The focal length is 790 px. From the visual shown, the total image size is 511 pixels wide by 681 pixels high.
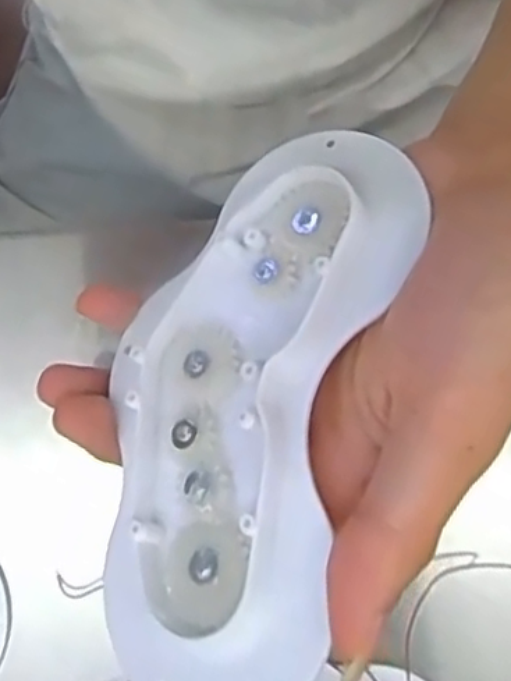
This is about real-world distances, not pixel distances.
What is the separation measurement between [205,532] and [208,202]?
25.1 centimetres

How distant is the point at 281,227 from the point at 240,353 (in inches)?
1.50

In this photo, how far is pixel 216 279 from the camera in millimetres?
236

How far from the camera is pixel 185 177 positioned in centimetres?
43.3

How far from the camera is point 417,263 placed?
21.0 cm

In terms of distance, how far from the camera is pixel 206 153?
1.410 feet

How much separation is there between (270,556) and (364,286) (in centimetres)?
7.0

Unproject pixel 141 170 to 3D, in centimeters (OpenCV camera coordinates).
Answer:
(-6.4, -9.7, 43.6)

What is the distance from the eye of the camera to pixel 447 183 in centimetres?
21.7

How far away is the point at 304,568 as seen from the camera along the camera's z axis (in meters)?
0.202

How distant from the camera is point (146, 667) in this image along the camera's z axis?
0.699ft

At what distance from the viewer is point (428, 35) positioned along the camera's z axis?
1.323 ft

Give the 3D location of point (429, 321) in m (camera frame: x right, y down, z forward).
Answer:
(0.040, -0.007, 0.196)

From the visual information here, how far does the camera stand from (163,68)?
0.403 meters

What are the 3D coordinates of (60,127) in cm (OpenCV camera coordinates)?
(-11.5, -12.6, 44.5)
